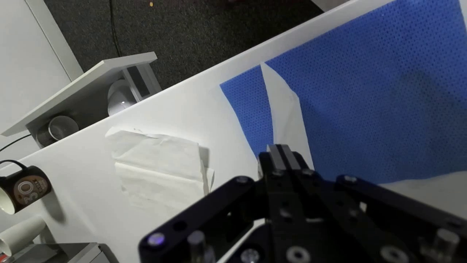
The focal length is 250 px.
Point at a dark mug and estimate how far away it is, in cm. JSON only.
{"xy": [26, 185], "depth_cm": 61.2}
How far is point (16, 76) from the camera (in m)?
1.42
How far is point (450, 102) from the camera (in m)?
0.24
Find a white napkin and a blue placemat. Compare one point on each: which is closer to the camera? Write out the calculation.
White napkin: at (166, 178), depth ≈ 46.2 cm
Blue placemat: at (375, 76), depth ≈ 26.3 cm
Compare the depths: 26.3 < 46.2
Answer: blue placemat
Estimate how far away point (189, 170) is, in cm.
43.0
